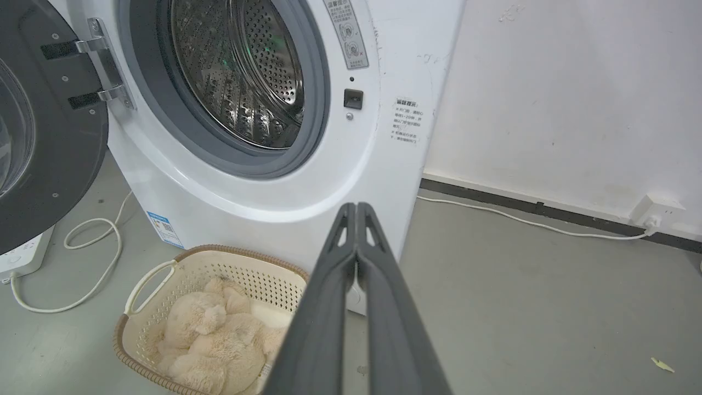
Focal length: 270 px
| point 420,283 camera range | 68 centimetres |
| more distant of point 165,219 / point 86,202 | Point 86,202 |
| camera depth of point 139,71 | 41 centimetres |
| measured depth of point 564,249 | 76 centimetres |
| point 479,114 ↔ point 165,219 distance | 86 centimetres |
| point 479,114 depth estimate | 76 centimetres |
